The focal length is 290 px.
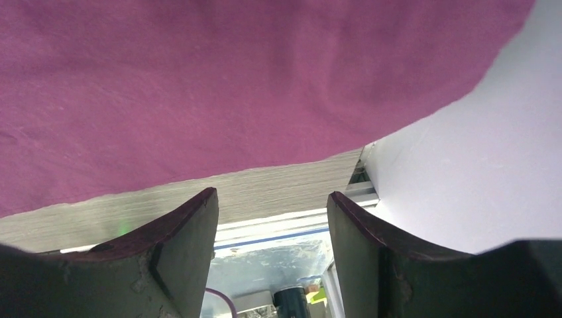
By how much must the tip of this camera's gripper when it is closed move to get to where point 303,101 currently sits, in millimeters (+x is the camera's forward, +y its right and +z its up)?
(52, 21, 61)

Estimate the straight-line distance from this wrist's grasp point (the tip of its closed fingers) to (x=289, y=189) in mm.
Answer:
151

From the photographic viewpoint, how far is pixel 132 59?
0.504 feet

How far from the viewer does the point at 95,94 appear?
0.166 meters

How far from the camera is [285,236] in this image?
0.392m

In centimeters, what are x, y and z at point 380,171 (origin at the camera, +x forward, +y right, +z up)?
(33.6, 12.1, -1.1)

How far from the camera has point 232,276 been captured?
0.483 metres

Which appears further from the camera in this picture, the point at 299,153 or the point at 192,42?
the point at 299,153

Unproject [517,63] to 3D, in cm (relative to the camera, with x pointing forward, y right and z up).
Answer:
(15.7, 13.3, 5.5)

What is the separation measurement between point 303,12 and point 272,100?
0.060m

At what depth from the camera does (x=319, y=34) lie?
163 mm

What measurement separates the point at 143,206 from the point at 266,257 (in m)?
0.227

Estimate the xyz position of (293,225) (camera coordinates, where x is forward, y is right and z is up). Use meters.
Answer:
(0.373, 0.020, -0.082)

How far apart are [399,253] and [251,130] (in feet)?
0.535

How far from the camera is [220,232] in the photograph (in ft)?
1.136

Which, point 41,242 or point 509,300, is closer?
point 509,300

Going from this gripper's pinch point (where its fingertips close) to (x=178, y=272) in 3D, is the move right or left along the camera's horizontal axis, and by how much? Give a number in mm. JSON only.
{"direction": "left", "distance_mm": 28}

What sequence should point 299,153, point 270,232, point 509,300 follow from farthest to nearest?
point 270,232, point 299,153, point 509,300

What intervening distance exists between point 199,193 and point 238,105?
79 mm

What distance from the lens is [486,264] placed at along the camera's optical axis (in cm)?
4.1

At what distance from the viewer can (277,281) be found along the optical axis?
1.844 ft

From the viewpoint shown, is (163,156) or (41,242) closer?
(163,156)

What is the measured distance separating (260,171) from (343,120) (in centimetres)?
8.8

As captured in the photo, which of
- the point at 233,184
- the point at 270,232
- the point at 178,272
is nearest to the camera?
the point at 178,272

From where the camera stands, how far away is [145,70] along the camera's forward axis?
0.160 meters

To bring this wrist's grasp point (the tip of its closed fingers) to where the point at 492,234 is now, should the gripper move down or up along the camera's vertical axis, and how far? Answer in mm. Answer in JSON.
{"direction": "down", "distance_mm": 32}

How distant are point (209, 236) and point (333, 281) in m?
0.516
